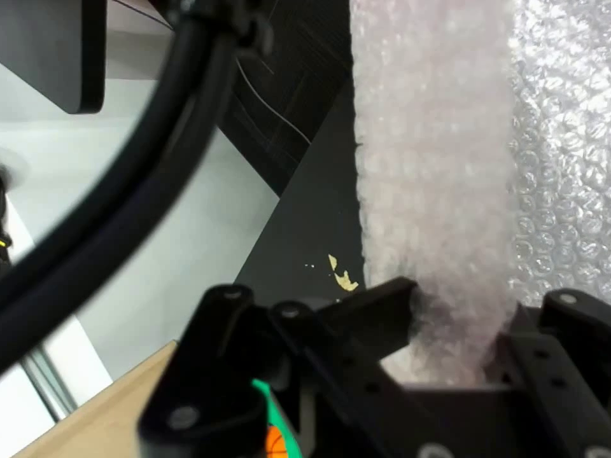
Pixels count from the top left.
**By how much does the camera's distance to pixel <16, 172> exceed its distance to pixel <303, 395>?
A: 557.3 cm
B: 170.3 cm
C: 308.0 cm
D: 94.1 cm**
D

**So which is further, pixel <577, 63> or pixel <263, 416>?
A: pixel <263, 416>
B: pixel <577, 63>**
B

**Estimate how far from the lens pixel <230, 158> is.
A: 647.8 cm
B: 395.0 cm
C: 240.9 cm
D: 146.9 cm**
D

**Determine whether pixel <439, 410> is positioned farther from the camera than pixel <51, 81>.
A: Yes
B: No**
B

